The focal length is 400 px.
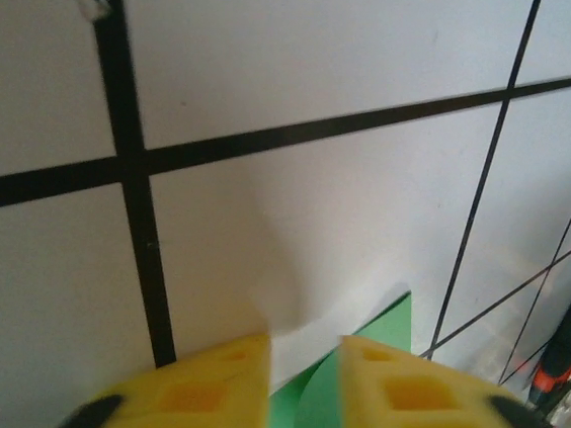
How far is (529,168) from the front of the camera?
0.449 ft

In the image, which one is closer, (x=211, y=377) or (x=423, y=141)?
(x=211, y=377)

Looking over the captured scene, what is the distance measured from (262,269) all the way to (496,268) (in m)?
0.121

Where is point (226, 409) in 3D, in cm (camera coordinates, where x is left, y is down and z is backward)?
(0.9, 3.0, -6.2)

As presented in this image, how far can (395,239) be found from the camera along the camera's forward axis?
0.346ft

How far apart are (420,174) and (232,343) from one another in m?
0.060

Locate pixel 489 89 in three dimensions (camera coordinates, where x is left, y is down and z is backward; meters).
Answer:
(-0.053, -0.032, -0.101)

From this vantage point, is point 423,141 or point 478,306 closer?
point 423,141

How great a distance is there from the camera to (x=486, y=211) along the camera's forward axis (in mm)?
132

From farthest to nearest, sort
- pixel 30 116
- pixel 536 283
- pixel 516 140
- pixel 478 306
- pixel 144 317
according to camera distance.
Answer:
1. pixel 536 283
2. pixel 478 306
3. pixel 516 140
4. pixel 144 317
5. pixel 30 116

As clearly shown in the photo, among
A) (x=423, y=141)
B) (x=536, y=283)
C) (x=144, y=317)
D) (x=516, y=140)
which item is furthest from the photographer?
(x=536, y=283)

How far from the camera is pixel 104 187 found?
0.056 meters

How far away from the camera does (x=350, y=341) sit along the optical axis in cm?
8.4

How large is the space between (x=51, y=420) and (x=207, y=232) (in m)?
0.041

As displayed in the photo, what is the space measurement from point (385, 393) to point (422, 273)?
6.0cm

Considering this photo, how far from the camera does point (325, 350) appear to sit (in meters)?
0.110

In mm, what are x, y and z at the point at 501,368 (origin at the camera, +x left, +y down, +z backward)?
(-133, 96, -243)

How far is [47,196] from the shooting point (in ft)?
0.172

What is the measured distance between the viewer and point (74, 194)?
5.4 centimetres

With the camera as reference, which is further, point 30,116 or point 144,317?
point 144,317

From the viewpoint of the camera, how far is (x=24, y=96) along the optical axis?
0.046 metres

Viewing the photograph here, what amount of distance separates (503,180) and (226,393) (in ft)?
0.357

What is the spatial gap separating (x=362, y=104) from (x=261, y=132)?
0.023 m
